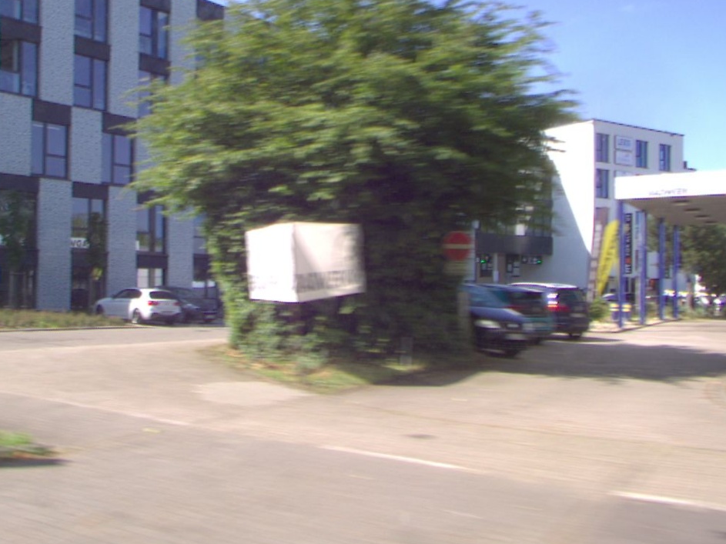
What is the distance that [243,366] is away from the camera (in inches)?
520

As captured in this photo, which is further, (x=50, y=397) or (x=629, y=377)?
(x=629, y=377)

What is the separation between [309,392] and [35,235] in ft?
99.8

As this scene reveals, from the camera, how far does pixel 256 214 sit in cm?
1445

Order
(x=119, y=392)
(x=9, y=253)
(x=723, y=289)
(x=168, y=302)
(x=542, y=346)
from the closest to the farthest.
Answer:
1. (x=119, y=392)
2. (x=542, y=346)
3. (x=168, y=302)
4. (x=9, y=253)
5. (x=723, y=289)

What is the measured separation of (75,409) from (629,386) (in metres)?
8.49

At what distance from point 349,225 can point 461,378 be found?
10.5 ft

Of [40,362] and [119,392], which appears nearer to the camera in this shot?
[119,392]

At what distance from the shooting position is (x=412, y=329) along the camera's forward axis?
15.1m

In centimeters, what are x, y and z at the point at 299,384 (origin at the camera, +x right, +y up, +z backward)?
(-99, -165, -1153)

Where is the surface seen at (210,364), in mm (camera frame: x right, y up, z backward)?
(-2773, -1619, -13505)

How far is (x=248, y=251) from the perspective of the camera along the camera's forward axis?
15460 mm

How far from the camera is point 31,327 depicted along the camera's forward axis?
2402 centimetres

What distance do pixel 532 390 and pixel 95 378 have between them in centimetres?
664

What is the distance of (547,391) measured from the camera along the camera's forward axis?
38.1 ft

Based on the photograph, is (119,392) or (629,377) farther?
(629,377)

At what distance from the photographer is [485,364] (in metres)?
14.9

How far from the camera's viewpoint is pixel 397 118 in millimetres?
13486

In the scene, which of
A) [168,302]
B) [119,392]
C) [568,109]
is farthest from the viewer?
[168,302]

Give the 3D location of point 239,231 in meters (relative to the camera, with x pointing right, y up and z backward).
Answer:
(-2.50, 0.78, -14.97)

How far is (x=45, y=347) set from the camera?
57.7 feet

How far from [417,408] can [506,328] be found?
297 inches

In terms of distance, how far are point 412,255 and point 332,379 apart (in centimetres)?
418
